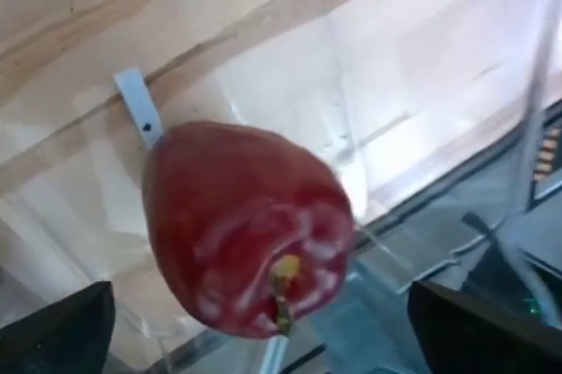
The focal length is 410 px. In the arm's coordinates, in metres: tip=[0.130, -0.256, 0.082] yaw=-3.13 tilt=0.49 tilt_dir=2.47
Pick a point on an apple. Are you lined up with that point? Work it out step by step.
Apple: pixel (247, 229)
Going straight down, the gripper lands at: (258, 293)
Gap right in the image ~ -0.002 m
Gap up in the image ~ 0.018 m
Image right, in the arm's axes = (cos(yaw), sin(yaw)) = (cos(-3.13), sin(-3.13)) = (-1.000, -0.012)
Image up, in the arm's axes = (-sin(yaw), cos(yaw)) = (0.012, -1.000)
Move = gap right * image right + gap up * image up = -0.002 * (-1.000, -0.012) + 0.018 * (0.012, -1.000) = (0.002, -0.018) m
Goal = tip + move = (0.130, -0.256) + (0.002, -0.018) = (0.132, -0.274) m
Length of the move = sqrt(0.002**2 + (-0.018)**2) = 0.018 m
Lined up (within 0.02 m)? 0.018 < 0.02, so yes
